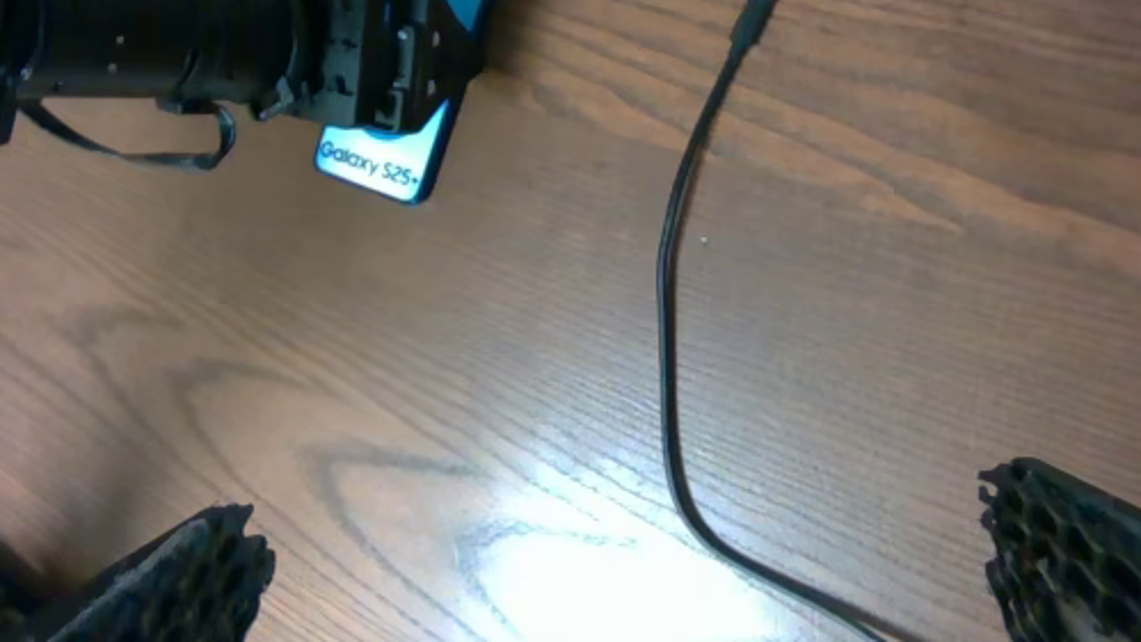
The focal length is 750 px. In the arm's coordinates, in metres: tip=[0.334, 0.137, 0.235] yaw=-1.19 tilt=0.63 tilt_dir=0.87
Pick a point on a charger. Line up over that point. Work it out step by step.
Charger: pixel (671, 277)
Going straight down, the gripper lands at: (777, 414)
Error right in the picture ≈ -0.046 m
Error up in the picture ≈ 0.062 m
Picture right, in the arm's axes = (cos(yaw), sin(yaw)) = (cos(-1.19), sin(-1.19)) = (0.372, -0.928)
Picture up, in the arm's axes = (-sin(yaw), cos(yaw)) = (0.928, 0.372)
Move = error right × picture right + error up × picture up = -0.046 × (0.372, -0.928) + 0.062 × (0.928, 0.372) = (0.040, 0.066) m
Goal = tip + move = (0.334, 0.137) + (0.040, 0.066) = (0.374, 0.203) m
Distance to move = √(0.040² + 0.066²) = 0.077 m
Lined up before the move (within 0.02 m)? 0.077 ≥ 0.02, so no
